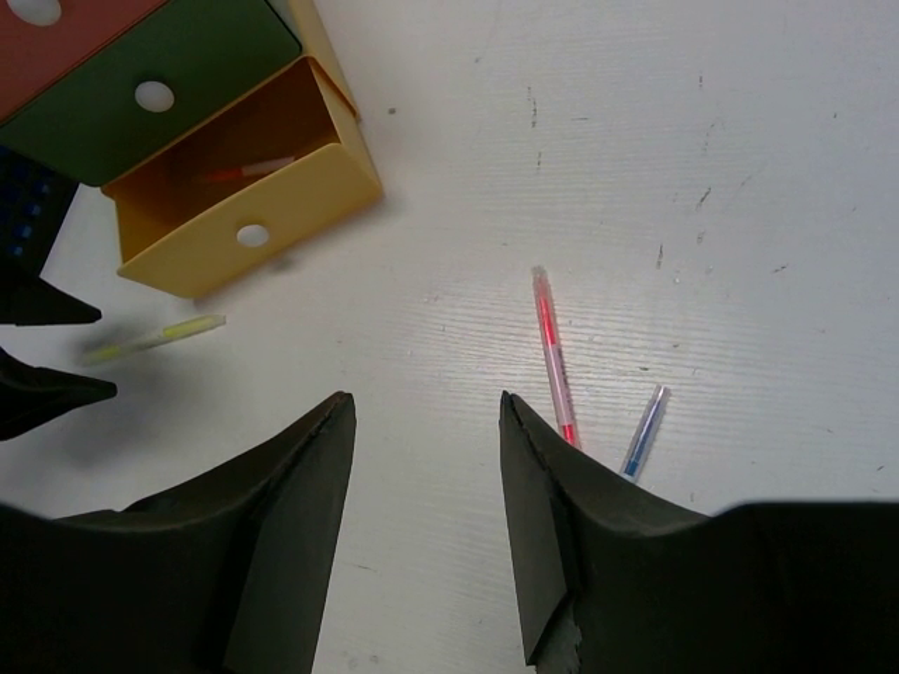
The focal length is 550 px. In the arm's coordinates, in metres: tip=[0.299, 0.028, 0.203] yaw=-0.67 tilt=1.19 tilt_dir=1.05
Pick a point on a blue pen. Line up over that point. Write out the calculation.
Blue pen: pixel (644, 433)
Going straight down, the gripper lands at: (546, 458)
Gap right in the image ~ 0.055 m
Gap up in the image ~ 0.013 m
Image right, in the arm's axes = (cos(yaw), sin(yaw)) = (cos(-0.67), sin(-0.67)) = (0.784, -0.621)
Image up, in the arm's axes = (-sin(yaw), cos(yaw)) = (0.621, 0.784)
Move = gap right * image right + gap up * image up = 0.055 * (0.784, -0.621) + 0.013 * (0.621, 0.784) = (0.051, -0.024) m
New position = tip + move = (0.299, 0.028) + (0.051, -0.024) = (0.350, 0.004) m
Length of the move = sqrt(0.051**2 + (-0.024)**2) = 0.056 m
Lined up before the move (within 0.02 m)? 0.056 >= 0.02, so no
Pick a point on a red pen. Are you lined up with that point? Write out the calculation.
Red pen: pixel (554, 358)
Going straight down, the gripper lands at: (546, 458)
Gap right in the image ~ 0.007 m
Gap up in the image ~ 0.058 m
Image right, in the arm's axes = (cos(yaw), sin(yaw)) = (cos(-0.67), sin(-0.67)) = (0.784, -0.621)
Image up, in the arm's axes = (-sin(yaw), cos(yaw)) = (0.621, 0.784)
Move = gap right * image right + gap up * image up = 0.007 * (0.784, -0.621) + 0.058 * (0.621, 0.784) = (0.042, 0.041) m
New position = tip + move = (0.299, 0.028) + (0.042, 0.041) = (0.341, 0.069) m
Length of the move = sqrt(0.042**2 + 0.041**2) = 0.059 m
Lined up (within 0.02 m)? 0.059 >= 0.02, so no
